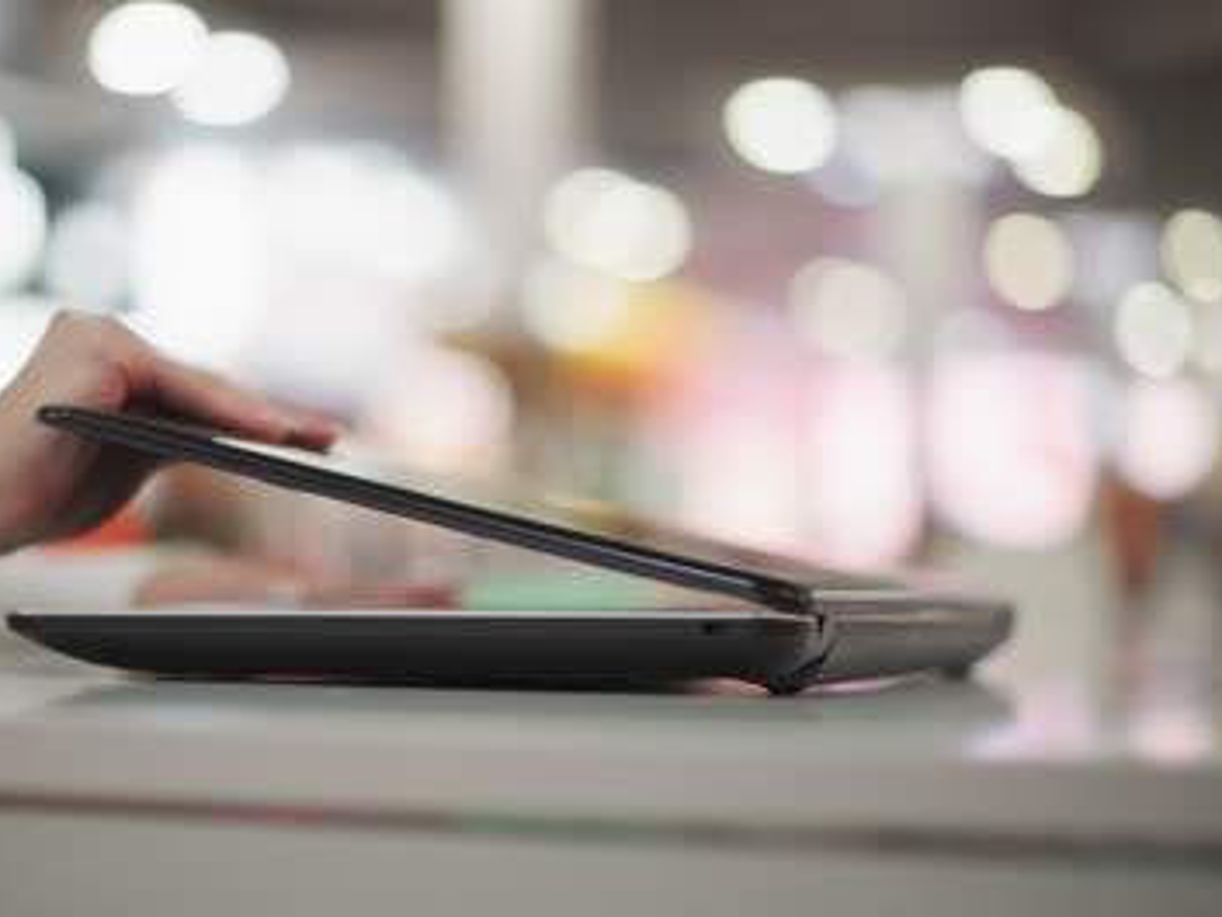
Where along the depth axis is the laptop near (x=529, y=637), counting from the camera (inches)? A rough figure will do. Reply in plain English.
Answer: Close to 29 inches.
